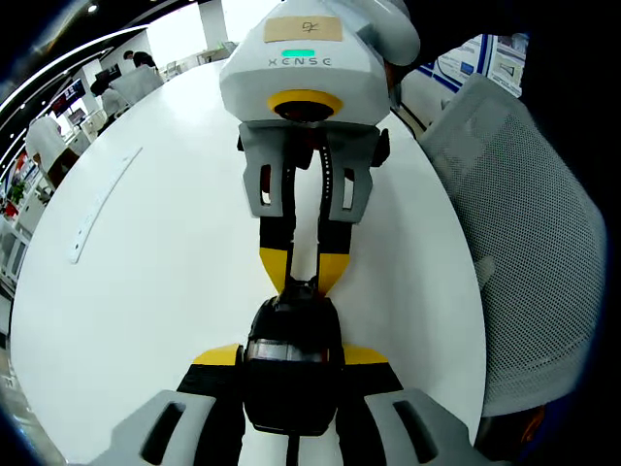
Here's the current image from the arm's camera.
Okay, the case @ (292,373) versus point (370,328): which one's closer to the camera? Of the two, the case @ (292,373) and point (370,328), the one nearest the camera is the case @ (292,373).
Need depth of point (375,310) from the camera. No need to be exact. By my estimate, point (375,310) is 16 cm from the camera.
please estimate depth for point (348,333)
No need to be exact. The distance between the camera and point (348,333) comes out to 15 cm.
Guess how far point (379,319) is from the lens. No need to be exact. The estimated depth of point (379,319) from the camera is 16 cm.
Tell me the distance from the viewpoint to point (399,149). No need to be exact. From where the picture was taken, point (399,149) is about 27 cm away.
